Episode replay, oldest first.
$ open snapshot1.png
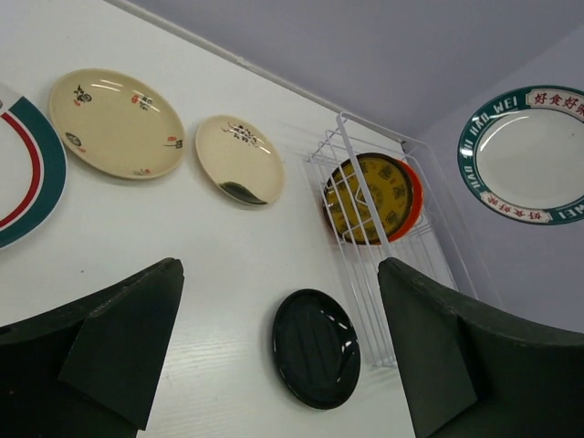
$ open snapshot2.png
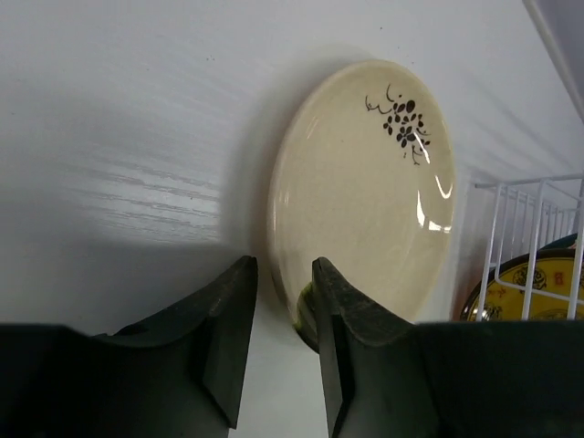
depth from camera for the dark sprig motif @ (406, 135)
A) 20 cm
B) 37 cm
A)
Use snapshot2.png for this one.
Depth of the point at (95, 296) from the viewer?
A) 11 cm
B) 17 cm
A)
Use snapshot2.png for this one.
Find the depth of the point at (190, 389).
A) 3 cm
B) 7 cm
B)
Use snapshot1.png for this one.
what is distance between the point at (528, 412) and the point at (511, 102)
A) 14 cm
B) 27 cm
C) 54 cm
C)
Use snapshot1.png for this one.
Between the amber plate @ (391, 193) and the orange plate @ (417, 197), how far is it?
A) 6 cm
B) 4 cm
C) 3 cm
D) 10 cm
B)
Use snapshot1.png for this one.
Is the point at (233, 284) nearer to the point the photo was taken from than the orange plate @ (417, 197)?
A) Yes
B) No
A)
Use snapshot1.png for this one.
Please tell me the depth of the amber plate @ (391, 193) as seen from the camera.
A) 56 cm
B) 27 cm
A)
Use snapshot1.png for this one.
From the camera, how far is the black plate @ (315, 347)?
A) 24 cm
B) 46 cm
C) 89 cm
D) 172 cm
B)
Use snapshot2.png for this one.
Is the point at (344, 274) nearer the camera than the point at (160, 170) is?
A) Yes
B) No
B)
